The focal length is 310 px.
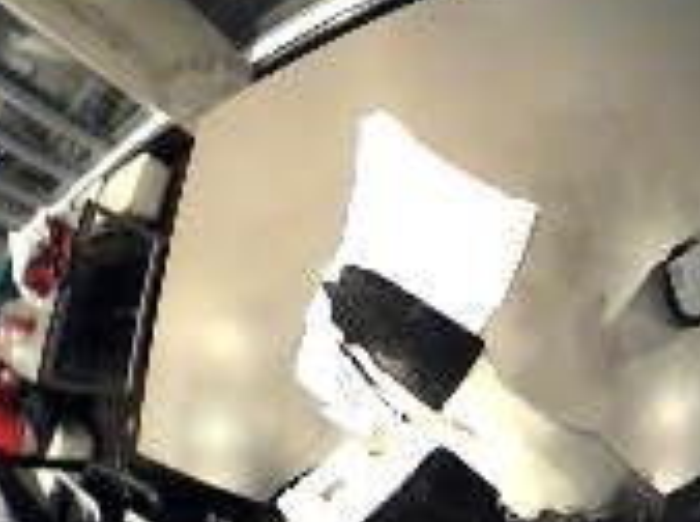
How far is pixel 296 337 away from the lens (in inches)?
18.22

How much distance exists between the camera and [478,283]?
14.72 inches

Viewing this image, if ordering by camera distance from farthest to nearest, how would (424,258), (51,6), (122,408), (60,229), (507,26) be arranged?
(122,408) → (60,229) → (51,6) → (507,26) → (424,258)

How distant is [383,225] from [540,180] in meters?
0.225

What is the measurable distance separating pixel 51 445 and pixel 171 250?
180.0 cm

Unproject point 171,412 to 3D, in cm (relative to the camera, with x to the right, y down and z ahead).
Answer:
(-31.9, 29.9, 50.2)

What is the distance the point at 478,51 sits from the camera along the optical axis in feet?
1.648

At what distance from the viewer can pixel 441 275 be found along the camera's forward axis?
39.2cm

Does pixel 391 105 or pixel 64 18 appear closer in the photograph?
pixel 391 105

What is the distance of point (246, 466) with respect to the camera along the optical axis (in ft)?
1.346

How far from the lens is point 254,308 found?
0.514 meters

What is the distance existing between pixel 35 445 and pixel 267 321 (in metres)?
1.962

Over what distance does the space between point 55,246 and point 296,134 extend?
4.670ft

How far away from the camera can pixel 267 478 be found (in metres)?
0.392

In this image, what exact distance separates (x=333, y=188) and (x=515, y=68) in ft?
1.255

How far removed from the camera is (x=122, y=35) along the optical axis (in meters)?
0.962

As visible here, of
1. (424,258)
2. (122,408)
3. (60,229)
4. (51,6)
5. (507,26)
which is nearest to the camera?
(424,258)

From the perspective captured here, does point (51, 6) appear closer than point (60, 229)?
Yes

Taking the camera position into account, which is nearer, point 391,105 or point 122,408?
point 391,105

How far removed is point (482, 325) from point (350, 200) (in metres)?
0.256

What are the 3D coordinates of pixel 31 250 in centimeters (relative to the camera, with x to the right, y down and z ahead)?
(-150.6, -1.1, 100.6)

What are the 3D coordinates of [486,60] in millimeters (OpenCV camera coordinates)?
(264, -345, 489)

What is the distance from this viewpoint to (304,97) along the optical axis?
658 mm
